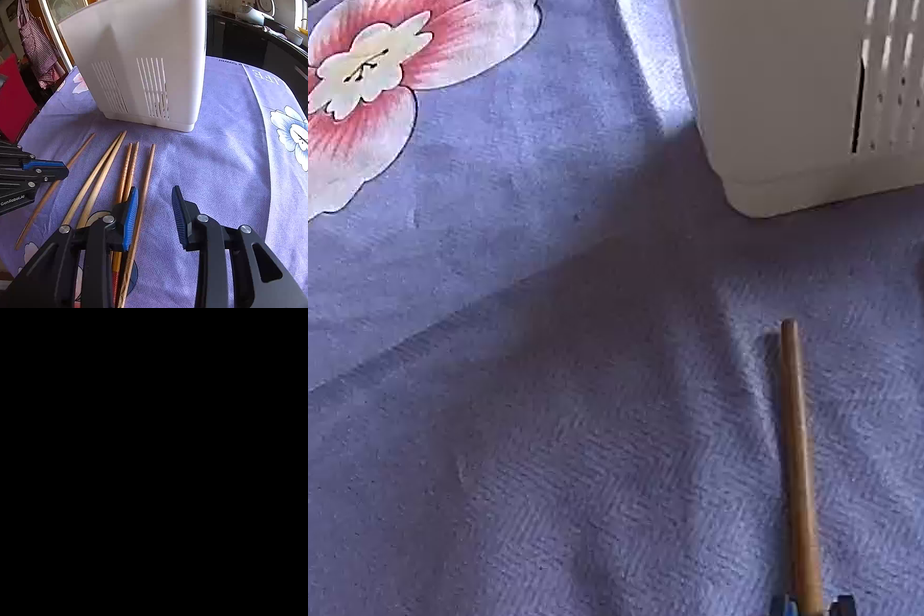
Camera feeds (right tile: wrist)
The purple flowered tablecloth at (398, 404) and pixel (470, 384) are 0.023 metres apart.
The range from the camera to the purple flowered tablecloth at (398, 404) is 0.166 metres.
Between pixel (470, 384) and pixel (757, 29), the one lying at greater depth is pixel (470, 384).
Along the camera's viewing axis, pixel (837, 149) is 0.139 metres out.
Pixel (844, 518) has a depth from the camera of 0.121 metres.
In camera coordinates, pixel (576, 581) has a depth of 0.131 metres.
